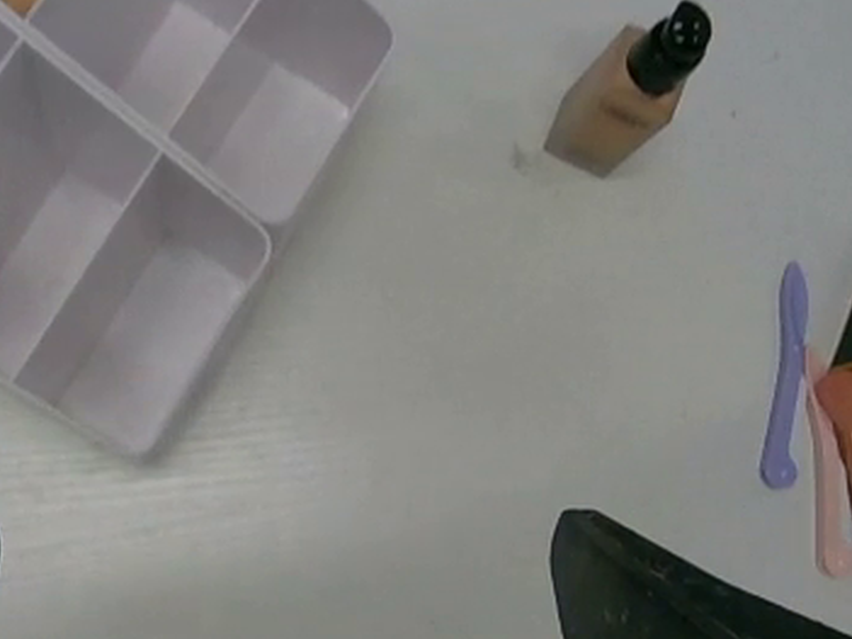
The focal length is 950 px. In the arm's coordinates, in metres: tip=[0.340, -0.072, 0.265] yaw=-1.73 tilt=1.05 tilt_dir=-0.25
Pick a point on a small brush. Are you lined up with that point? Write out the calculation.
Small brush: pixel (843, 394)
Spot straight below the gripper: (204, 550)
Offset right in the image ≈ 0.286 m
Offset up in the image ≈ 0.071 m
Image right, in the arm's axes = (cos(yaw), sin(yaw)) = (cos(-1.73), sin(-1.73)) = (-0.159, -0.987)
Image up, in the arm's axes = (-sin(yaw), cos(yaw)) = (0.987, -0.159)
Move = offset right × image right + offset up × image up = 0.286 × (-0.159, -0.987) + 0.071 × (0.987, -0.159) = (0.025, -0.294) m
Goal = tip + move = (0.340, -0.072) + (0.025, -0.294) = (0.365, -0.366) m
Distance to move = √(0.025² + (-0.294)²) = 0.295 m
Lined up (within 0.02 m)? 0.295 ≥ 0.02, so no
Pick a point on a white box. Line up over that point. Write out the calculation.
White box: pixel (66, 188)
Spot straight below the gripper: (204, 550)
Offset right in the image ≈ -0.061 m
Offset up in the image ≈ 0.149 m
Image right, in the arm's axes = (cos(yaw), sin(yaw)) = (cos(-1.73), sin(-1.73)) = (-0.159, -0.987)
Image up, in the arm's axes = (-sin(yaw), cos(yaw)) = (0.987, -0.159)
Move = offset right × image right + offset up × image up = -0.061 × (-0.159, -0.987) + 0.149 × (0.987, -0.159) = (0.157, 0.037) m
Goal = tip + move = (0.340, -0.072) + (0.157, 0.037) = (0.497, -0.035) m
Distance to move = √(0.157² + 0.037²) = 0.161 m
Lined up before the move (within 0.02 m)? 0.161 ≥ 0.02, so no
